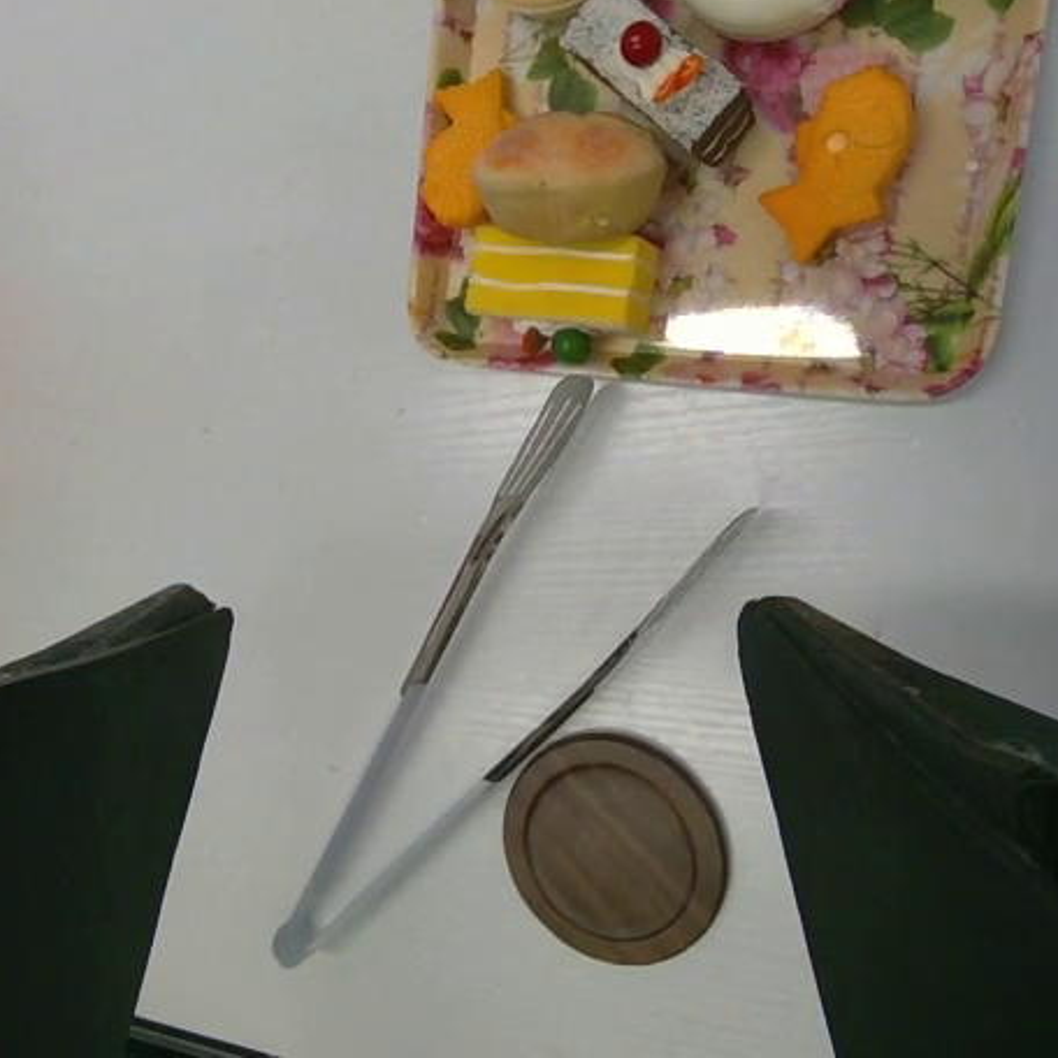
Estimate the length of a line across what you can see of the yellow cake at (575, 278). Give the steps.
True size ≈ 6.7 cm
Edge pixels: (472, 266), (652, 287)
Size in pixels = √((652 − 472)² + (287 − 266)²) = 181 px
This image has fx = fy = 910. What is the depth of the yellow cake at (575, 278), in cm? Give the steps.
Depth = focal length × true size / size in pixels = 910 × 6.7 / 181 = 33.7 cm
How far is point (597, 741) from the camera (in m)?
0.353
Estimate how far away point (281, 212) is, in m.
0.412
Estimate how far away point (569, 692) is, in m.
0.362
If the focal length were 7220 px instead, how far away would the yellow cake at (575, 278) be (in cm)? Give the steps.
Depth = focal length × true size / size in pixels = 7220 × 6.7 / 181 = 267.3 cm
